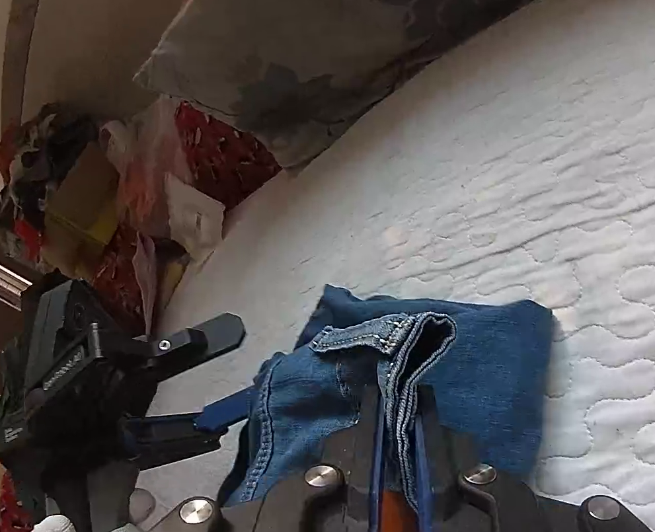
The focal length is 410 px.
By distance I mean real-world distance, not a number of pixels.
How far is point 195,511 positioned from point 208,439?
207 millimetres

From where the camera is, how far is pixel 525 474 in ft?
0.416

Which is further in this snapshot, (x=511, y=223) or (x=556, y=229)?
(x=511, y=223)

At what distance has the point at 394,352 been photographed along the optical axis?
0.396 feet

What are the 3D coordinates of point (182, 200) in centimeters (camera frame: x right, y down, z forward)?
(-28.7, -12.8, 75.6)

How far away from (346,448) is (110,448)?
186 mm

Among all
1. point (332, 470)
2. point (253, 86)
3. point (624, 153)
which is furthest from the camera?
point (253, 86)

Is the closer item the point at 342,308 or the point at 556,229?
the point at 556,229

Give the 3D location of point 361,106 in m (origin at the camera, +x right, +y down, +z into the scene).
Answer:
(0.035, -0.184, 0.442)

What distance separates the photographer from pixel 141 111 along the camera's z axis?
2.944 ft

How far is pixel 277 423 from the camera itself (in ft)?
0.540

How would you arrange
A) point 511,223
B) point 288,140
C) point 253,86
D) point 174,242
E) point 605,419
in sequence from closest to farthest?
point 605,419 → point 511,223 → point 253,86 → point 288,140 → point 174,242

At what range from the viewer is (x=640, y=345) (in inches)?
4.61

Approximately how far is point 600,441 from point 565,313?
5.8cm

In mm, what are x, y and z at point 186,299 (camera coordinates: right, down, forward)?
(-265, 58, 726)

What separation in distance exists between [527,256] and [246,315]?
0.315m

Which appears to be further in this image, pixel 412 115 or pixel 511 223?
pixel 412 115

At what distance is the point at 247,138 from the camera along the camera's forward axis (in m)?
0.646

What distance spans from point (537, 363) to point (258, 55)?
402 mm

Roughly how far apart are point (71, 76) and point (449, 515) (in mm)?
1225

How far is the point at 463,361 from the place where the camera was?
15.5 centimetres

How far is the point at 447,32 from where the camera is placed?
345 millimetres

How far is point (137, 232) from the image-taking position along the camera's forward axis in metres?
0.890
